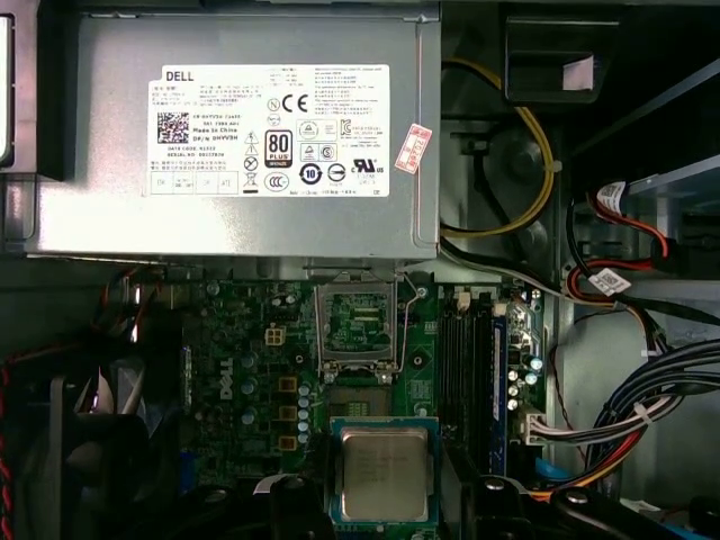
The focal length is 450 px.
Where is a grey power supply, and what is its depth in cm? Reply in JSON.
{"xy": [236, 135], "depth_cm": 14.2}
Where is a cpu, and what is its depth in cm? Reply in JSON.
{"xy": [385, 474], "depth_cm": 14.9}
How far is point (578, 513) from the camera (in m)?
0.098
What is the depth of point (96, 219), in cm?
14.2
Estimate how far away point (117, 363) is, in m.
0.190
